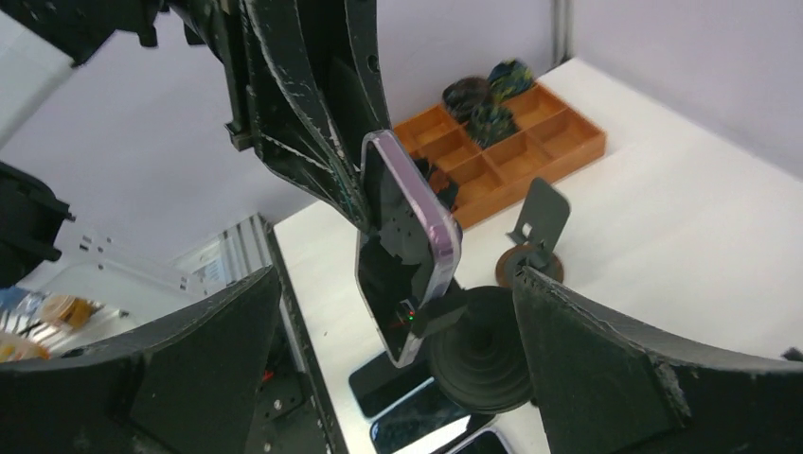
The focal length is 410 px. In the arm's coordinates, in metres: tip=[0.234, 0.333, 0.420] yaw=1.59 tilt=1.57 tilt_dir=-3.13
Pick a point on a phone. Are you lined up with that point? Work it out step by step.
Phone: pixel (408, 218)
Spot straight below the gripper: (423, 325)
Error right in the image: about 0.005 m (as if seen from straight overhead; perspective puts the point's pixel left of the landing spot)
Error up in the image: about 0.029 m
Image right, in the arm's axes = (cos(yaw), sin(yaw)) = (cos(1.59), sin(1.59)) = (-0.019, 1.000)
Image up, in the arm's axes = (-sin(yaw), cos(yaw)) = (-1.000, -0.019)
Move = error right * image right + error up * image up = 0.005 * (-0.019, 1.000) + 0.029 * (-1.000, -0.019) = (-0.029, 0.004) m
Target = tip + move = (0.234, 0.333) + (-0.029, 0.004) = (0.205, 0.337) m
Length of the move = sqrt((-0.029)^2 + 0.004^2) = 0.029 m
Lined up (within 0.02 m)? 0.029 >= 0.02, so no
